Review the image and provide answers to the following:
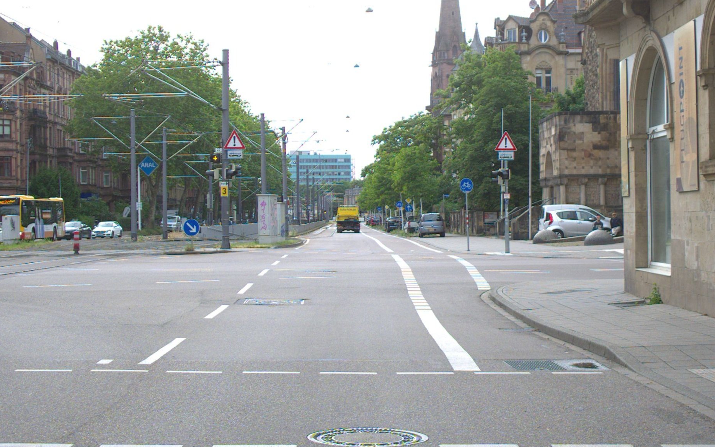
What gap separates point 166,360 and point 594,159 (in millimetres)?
60535

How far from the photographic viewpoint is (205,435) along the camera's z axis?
28.7 ft

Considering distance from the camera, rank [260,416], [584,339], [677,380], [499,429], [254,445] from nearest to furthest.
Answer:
[254,445], [499,429], [260,416], [677,380], [584,339]

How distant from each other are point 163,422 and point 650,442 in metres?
3.33

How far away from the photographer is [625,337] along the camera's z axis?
15.2 metres

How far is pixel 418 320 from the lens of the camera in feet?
63.6

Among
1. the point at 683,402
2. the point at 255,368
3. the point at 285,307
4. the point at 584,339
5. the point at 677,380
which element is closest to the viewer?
the point at 683,402

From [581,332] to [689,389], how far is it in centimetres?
523

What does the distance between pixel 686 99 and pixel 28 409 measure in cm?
1153

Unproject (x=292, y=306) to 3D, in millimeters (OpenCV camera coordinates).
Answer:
(-1071, 1349, 21810)

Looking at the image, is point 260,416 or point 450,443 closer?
point 450,443

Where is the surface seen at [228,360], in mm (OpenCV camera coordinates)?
(-1312, 1380, 13478)

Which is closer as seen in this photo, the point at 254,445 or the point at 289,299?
the point at 254,445

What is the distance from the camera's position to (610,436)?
346 inches

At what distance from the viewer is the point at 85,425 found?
9034 millimetres

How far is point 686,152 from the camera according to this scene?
60.5 ft

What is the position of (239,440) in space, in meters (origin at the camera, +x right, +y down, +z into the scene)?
(-0.77, 1.41, 8.67)

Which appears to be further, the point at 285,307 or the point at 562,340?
the point at 285,307

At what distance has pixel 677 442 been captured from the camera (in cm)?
855

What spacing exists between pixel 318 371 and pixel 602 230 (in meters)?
53.0

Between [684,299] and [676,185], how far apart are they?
2954mm

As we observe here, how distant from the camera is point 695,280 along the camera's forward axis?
711 inches

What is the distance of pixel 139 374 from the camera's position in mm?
11954
